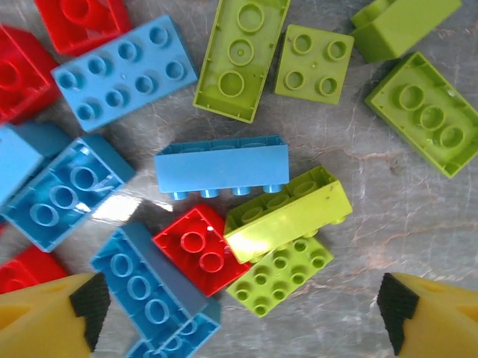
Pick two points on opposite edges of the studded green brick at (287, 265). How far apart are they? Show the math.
Actual size ≈ 6.2 cm
Edge pixels: (242, 304), (318, 241)
Apparent size = √((318 - 242)² + (304 - 241)²) = 99 px
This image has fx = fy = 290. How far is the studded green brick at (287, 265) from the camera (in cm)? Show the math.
Distance from the camera = focal length · actual size / apparent size = 290 · 6.2 / 99 = 18.2 cm
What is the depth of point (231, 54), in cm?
14.4
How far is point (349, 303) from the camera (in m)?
0.20
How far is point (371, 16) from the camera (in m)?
0.13
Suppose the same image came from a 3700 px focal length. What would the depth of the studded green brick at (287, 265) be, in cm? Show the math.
Distance from the camera = focal length · actual size / apparent size = 3700 · 6.2 / 99 = 231.7 cm
